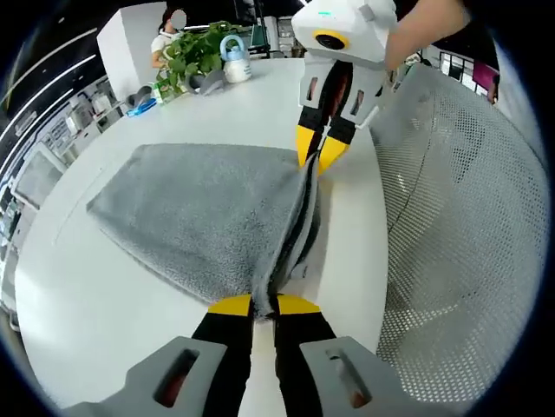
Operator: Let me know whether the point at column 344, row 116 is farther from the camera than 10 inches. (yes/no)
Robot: No
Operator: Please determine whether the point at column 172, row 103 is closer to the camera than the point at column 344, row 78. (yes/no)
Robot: No
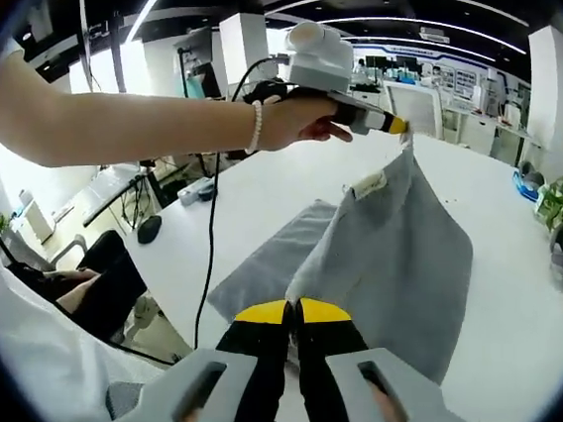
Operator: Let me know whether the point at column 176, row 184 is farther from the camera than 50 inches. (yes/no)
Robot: Yes
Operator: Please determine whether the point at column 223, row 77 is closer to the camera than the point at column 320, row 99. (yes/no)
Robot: No
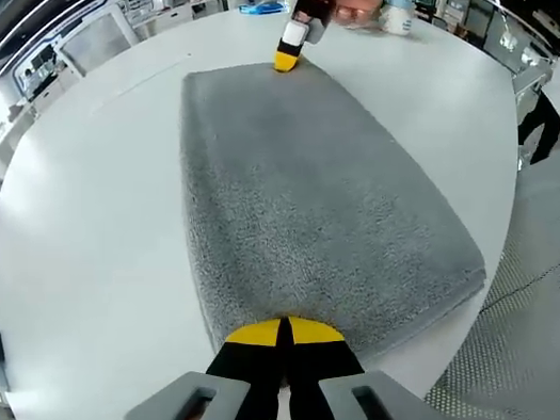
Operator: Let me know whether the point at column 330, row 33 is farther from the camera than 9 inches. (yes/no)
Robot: Yes
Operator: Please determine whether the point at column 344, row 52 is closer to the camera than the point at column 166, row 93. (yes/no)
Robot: No
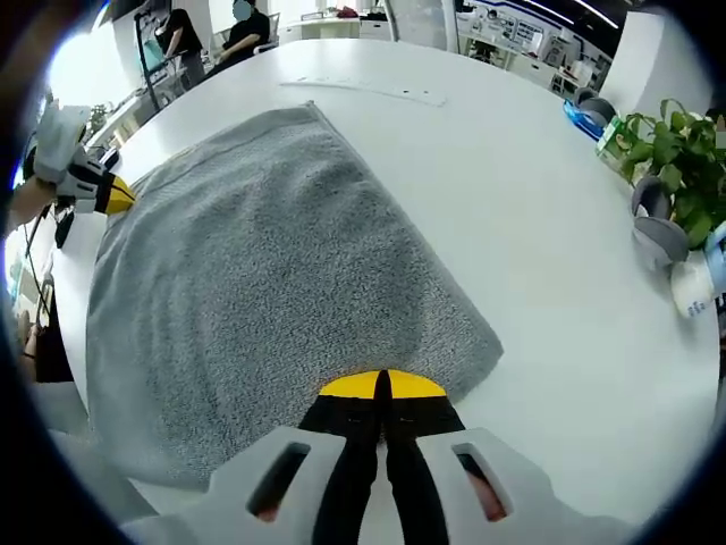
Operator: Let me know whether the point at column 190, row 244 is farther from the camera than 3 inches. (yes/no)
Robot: Yes
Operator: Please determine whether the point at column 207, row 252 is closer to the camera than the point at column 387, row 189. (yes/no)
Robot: Yes
